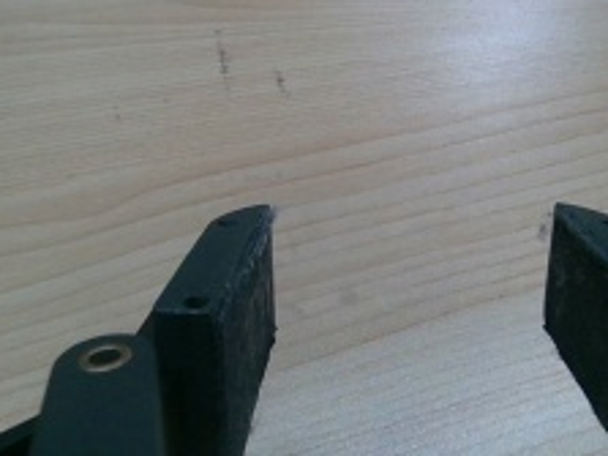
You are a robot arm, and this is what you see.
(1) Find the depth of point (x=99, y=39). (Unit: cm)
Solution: 25.6 cm
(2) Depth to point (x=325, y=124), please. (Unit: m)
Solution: 0.225 m
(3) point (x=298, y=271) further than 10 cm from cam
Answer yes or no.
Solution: yes
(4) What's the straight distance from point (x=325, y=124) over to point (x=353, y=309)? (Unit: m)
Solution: 0.079 m
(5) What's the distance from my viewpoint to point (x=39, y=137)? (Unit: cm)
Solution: 22.3 cm
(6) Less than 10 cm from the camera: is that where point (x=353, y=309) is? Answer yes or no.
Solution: no
